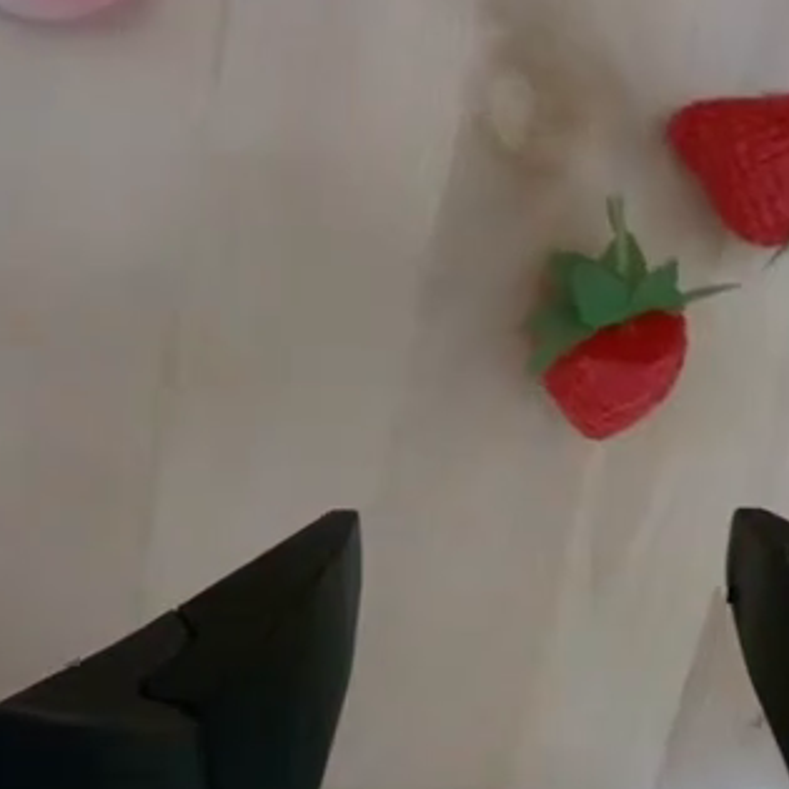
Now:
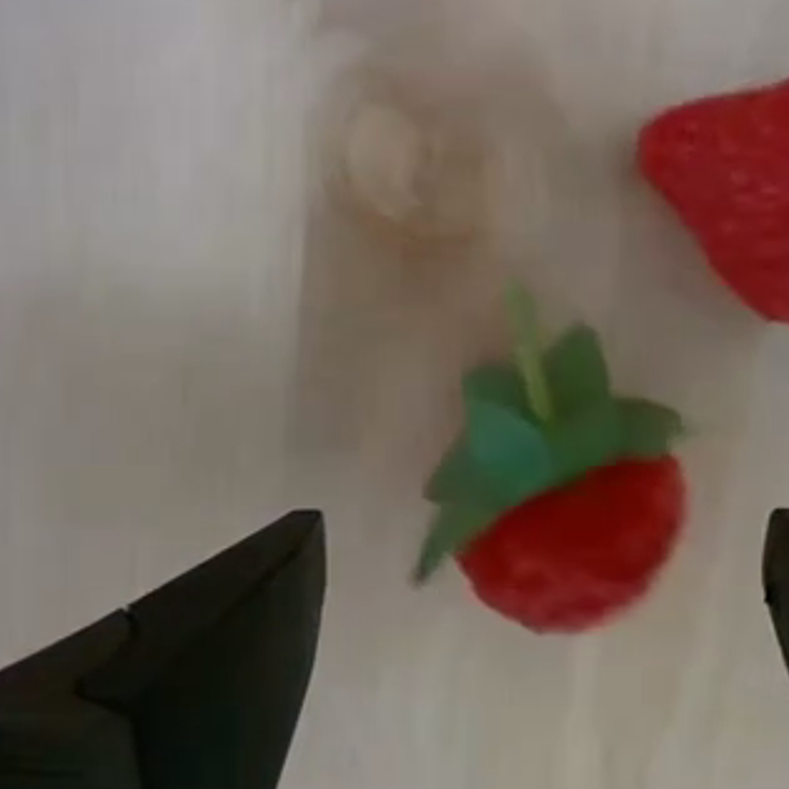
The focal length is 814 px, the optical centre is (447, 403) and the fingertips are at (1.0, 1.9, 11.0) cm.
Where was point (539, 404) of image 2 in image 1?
[623, 268]
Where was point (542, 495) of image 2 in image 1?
[609, 328]
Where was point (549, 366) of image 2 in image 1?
[630, 245]
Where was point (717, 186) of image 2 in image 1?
[724, 150]
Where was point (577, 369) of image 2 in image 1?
[635, 253]
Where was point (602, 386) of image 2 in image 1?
[644, 269]
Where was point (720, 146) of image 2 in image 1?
[727, 126]
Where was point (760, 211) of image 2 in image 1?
[750, 168]
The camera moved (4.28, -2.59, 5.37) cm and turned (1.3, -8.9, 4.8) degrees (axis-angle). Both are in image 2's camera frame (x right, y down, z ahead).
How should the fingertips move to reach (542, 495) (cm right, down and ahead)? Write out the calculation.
Same point in image 1: (609, 328)
Lens distortion: small
Without the rotation = (609, 328) rotated by (-1.3, 8.9, -4.8) degrees = (739, 324)
Disparity in x = 739 - 542 = 197 px
Pixels from centre = 739 - 447 = 292 px
Depth = (focal length × move right - pixels from centre × move ahead) / disparity = (814 × 4.28 - 292 × 5.37) / 197 = (3483.92 - 1568.04) / 197 = 1915.88 / 197 = 9.7 cm
Right of the camera = (x - centre x) × depth / focal length = (542 - 447) × 9.7 / 814 = 1.1 cm
Down from the camera = (y - centre y) × depth / focal length = (495 - 403) × 9.7 / 814 = 1.1 cm
From the fingertips = (right, down, depth) - fingertips = (1.1, 1.1, 9.7) - (1.0, 1.9, 11.0) = (0.1, -0.8, -1.3) cm
If I closed now, would that point be between the fingertips? maybe
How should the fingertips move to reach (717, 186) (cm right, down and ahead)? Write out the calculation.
Same point in image 1: (724, 150)
Lens distortion: small
Without the rotation = (724, 150) rotated by (-1.3, 8.9, -4.8) degrees = (848, 125)
Disparity in x = 848 - 717 = 131 px
Pixels from centre = 848 - 447 = 401 px
Depth = (focal length × move right - pixels from centre × move ahead) / disparity = (814 × 4.28 - 401 × 5.37) / 131 = (3483.92 - 2153.37) / 131 = 1330.55 / 131 = 10.2 cm
Right of the camera = (x - centre x) × depth / focal length = (717 - 447) × 10.2 / 814 = 3.4 cm
Down from the camera = (y - centre y) × depth / focal length = (186 - 403) × 10.2 / 814 = -2.7 cm
From the fingertips = (right, down, depth) - fingertips = (3.4, -2.7, 10.2) - (1.0, 1.9, 11.0) = (2.4, -4.6, -0.8) cm
If I closed now, would that point be between the fingertips? no
